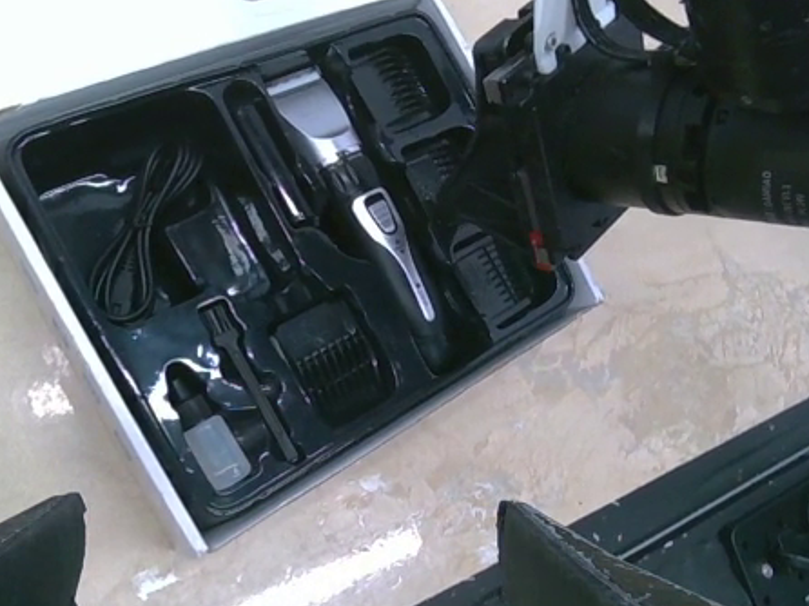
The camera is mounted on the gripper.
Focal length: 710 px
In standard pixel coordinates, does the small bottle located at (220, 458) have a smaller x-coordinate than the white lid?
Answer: No
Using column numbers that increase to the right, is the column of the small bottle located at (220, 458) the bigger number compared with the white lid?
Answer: Yes
